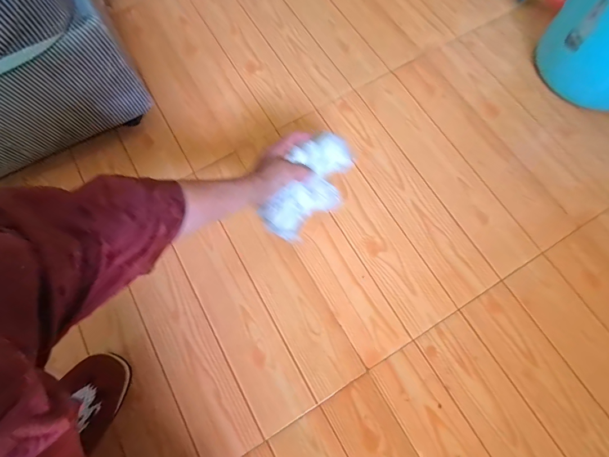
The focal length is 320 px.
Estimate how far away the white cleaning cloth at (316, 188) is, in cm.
52.3
